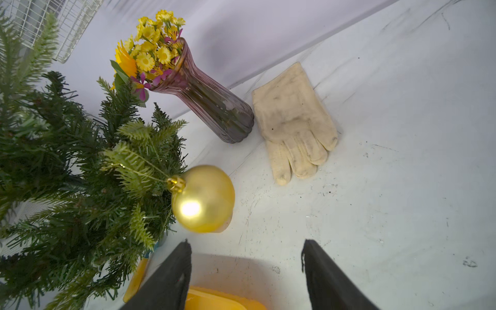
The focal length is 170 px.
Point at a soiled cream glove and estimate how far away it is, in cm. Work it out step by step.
Position in the image: (295, 122)
Opposite edges: (261, 132), (327, 112)
Span in pixels = sqrt((327 - 261)^2 + (132 - 112)^2) = 69 px
Physical span ≈ 13.5 cm
Depth = focal length * physical span / span in pixels = 170 * 13.5 / 69 = 33.3 cm
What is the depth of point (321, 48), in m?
0.391
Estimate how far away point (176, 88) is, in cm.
28.7
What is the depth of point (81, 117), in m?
0.188
